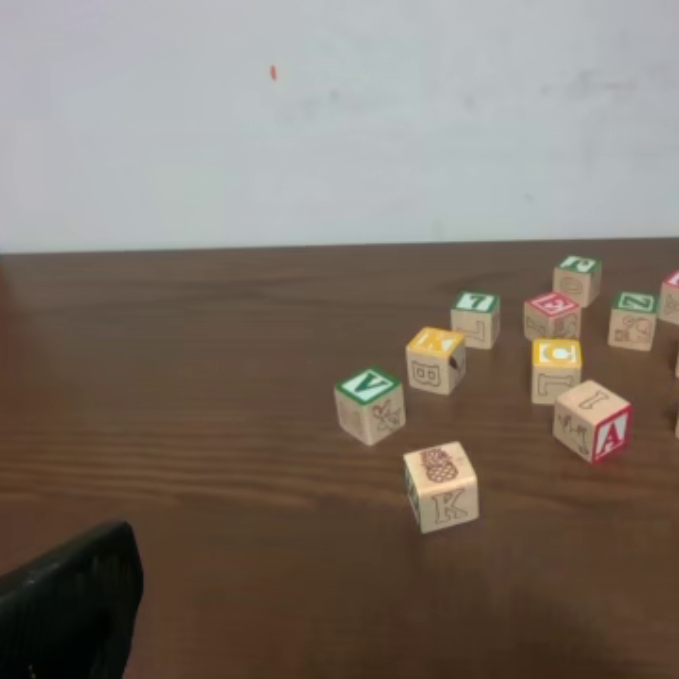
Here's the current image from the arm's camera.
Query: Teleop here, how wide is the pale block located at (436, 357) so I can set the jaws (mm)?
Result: 37mm
